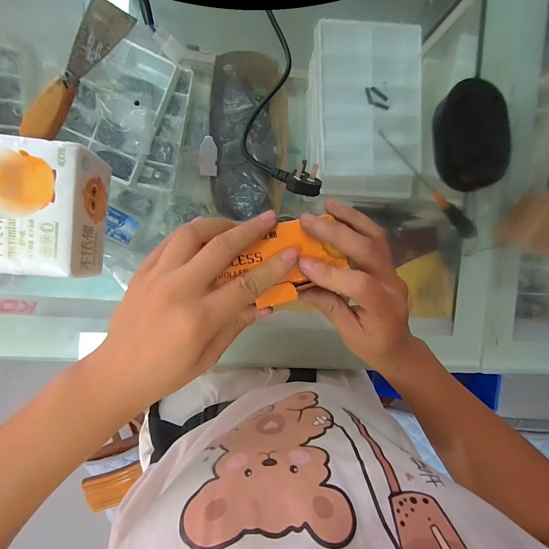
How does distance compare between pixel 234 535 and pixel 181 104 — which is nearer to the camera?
pixel 234 535

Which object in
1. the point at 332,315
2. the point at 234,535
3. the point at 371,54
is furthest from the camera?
the point at 371,54

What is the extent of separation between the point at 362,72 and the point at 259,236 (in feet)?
1.566

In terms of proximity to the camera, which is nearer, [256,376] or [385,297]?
[385,297]

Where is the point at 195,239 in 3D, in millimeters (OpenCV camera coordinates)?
(-49, -22, 187)

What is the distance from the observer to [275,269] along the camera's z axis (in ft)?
0.623

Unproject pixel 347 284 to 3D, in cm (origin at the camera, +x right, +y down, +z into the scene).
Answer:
(4.6, 0.7, 18.8)

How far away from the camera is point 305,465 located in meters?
0.181

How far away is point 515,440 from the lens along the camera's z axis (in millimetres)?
251

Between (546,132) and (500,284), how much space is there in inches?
15.05

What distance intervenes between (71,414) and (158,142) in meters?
0.516

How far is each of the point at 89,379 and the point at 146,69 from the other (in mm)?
588

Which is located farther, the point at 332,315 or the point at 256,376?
the point at 256,376

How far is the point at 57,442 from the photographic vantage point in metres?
0.172

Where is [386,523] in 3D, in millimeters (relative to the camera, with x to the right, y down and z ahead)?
(59, 130, 156)

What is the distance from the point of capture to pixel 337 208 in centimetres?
21.4

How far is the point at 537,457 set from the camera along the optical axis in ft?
0.803

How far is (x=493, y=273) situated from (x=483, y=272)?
0.049 feet

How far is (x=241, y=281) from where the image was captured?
18.1cm

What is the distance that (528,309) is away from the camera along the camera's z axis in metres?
0.500

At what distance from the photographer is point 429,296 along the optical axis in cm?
68.5

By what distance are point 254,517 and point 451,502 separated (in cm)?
10.9

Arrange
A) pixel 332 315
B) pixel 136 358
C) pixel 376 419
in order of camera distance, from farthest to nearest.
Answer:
pixel 376 419, pixel 332 315, pixel 136 358
